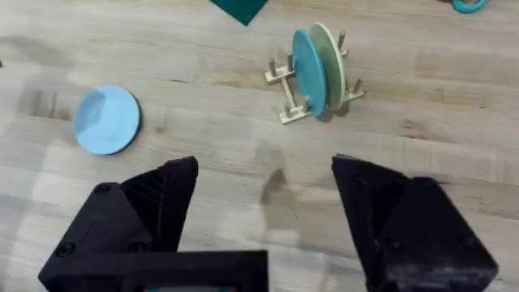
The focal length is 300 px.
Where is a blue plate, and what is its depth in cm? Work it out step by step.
Position in the image: (107, 118)
Edge pixels: (107, 86), (107, 153)
Apparent size = 153 - 86 = 67 px
Real size ~ 11.3 cm
Depth = focal length * real size / apparent size = 300 * 11.3 / 67 = 50.6 cm
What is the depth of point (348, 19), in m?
0.465
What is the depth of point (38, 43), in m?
0.533
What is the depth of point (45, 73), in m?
0.521
